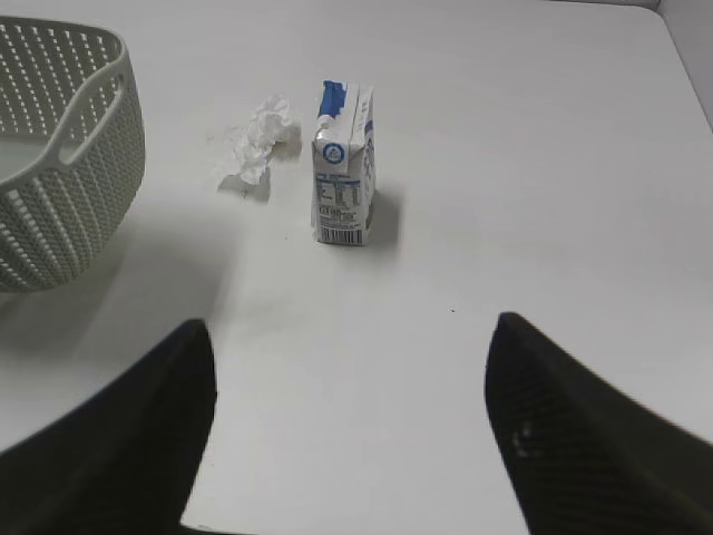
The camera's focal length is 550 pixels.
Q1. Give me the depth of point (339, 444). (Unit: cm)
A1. about 32.6 cm

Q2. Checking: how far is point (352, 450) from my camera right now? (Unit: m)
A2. about 0.323 m

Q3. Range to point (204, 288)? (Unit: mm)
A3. about 391 mm

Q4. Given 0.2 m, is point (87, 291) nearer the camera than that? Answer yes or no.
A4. no

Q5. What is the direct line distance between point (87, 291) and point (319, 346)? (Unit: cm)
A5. about 17.0 cm

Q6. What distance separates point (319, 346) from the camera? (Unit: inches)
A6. about 14.4 in

